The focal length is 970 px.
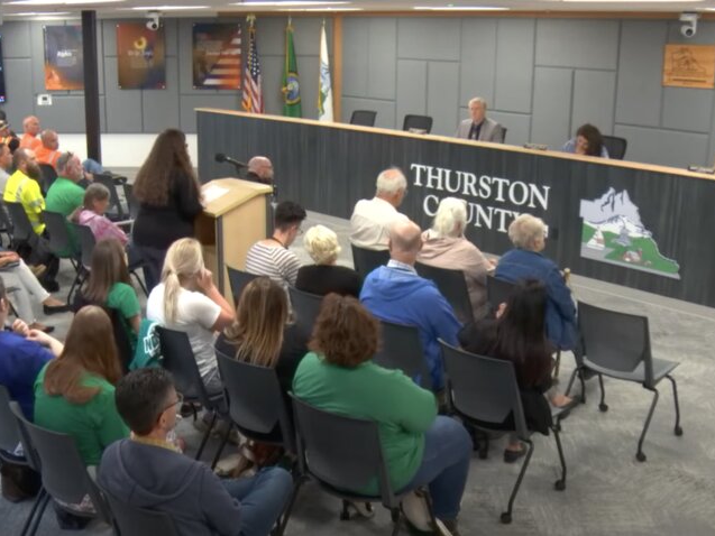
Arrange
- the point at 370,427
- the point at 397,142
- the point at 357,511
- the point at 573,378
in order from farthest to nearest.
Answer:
the point at 397,142
the point at 573,378
the point at 357,511
the point at 370,427

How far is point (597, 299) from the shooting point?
27.7ft

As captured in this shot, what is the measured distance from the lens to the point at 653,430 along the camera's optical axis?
587 centimetres

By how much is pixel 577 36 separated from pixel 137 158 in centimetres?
729

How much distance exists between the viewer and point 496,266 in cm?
623

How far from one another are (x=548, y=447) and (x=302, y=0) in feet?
15.6

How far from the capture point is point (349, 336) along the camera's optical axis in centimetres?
391

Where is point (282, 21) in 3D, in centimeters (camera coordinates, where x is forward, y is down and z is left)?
(1485, -380, 116)

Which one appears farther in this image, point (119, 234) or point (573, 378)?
point (119, 234)

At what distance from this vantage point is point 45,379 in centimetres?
407

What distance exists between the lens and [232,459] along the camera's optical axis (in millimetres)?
5231

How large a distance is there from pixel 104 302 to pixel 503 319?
215cm

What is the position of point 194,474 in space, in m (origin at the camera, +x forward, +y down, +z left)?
(3.32, 0.72, 0.56)

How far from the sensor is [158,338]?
5.01 metres

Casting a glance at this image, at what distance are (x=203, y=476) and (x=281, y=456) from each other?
5.77 ft

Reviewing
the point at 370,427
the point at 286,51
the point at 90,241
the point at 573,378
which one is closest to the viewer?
the point at 370,427

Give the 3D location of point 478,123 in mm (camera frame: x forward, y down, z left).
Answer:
(10891, -1616, -1355)

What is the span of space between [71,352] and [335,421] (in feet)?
3.89

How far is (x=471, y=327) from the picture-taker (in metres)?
4.98

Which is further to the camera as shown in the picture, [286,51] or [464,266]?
[286,51]

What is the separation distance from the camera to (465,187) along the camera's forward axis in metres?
9.69

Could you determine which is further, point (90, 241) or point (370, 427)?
point (90, 241)

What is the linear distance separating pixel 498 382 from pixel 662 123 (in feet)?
25.0
